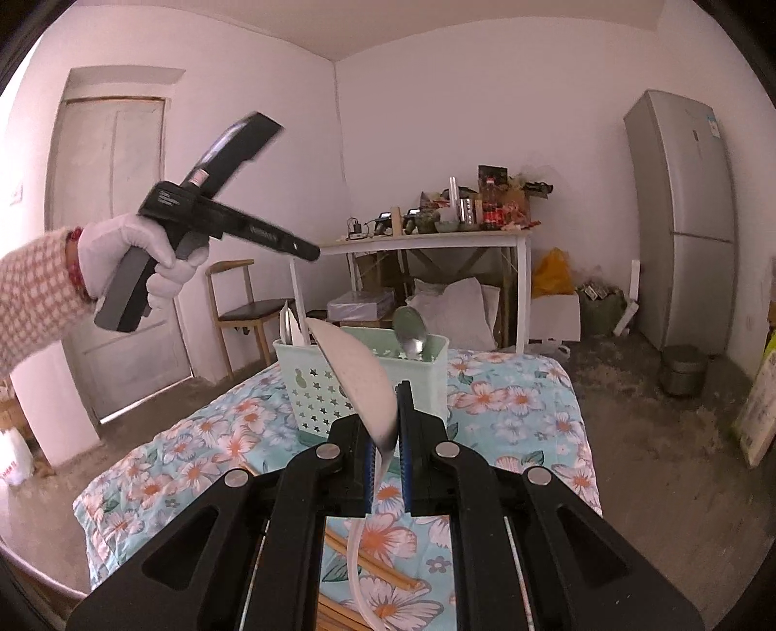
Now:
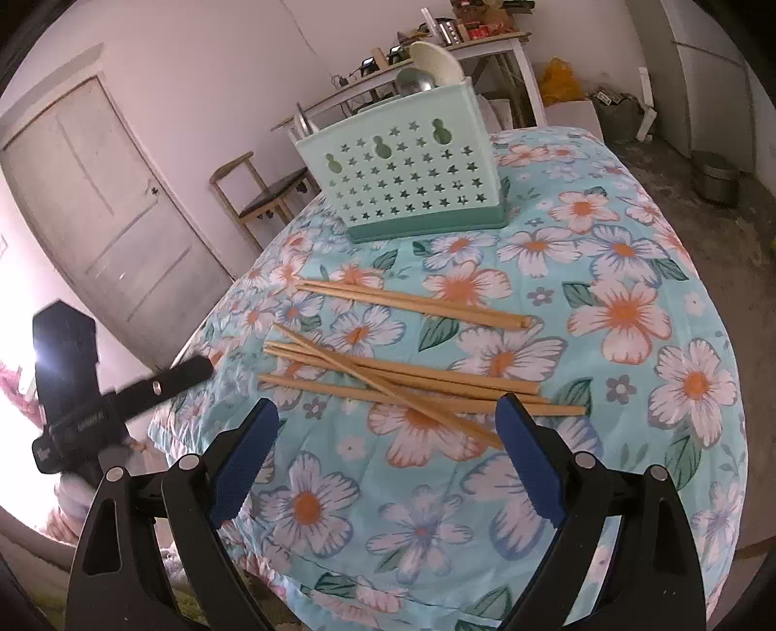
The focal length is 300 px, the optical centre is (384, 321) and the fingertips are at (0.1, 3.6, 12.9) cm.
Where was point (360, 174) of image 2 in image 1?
[320, 398]
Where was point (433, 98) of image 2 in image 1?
[404, 367]
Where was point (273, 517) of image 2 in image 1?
out of view
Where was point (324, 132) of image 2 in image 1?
[298, 349]
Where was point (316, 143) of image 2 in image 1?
[290, 354]
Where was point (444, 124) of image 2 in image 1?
[411, 387]
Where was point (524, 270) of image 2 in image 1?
[433, 538]
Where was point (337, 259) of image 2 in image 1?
[280, 459]
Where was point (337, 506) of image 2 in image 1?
out of view
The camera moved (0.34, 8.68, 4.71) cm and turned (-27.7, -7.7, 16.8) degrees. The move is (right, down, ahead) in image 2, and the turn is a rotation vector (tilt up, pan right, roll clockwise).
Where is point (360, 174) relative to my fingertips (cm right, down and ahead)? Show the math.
Same point in image 1: (320, 398)
Lens distortion: too large to triangulate
Estimated depth ≈ 28.0 cm
Right of the camera ≈ -2.4 cm
Down from the camera ≈ -15.0 cm
Offset = (right, down, depth) − fingertips = (-2.4, -15.0, 28.0) − (0.1, 3.6, 12.9) = (-2.5, -18.6, 15.1) cm
Between the fingers? no
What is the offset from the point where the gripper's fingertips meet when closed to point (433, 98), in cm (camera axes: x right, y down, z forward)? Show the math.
Same point in image 1: (404, 367)
Lens distortion: too large to triangulate
Estimated depth ≈ 18.8 cm
Right of the camera ≈ 3.9 cm
Down from the camera ≈ -17.8 cm
Offset = (right, down, depth) − fingertips = (3.9, -17.8, 18.8) − (0.1, 3.6, 12.9) = (3.8, -21.4, 5.9) cm
Between the fingers? no
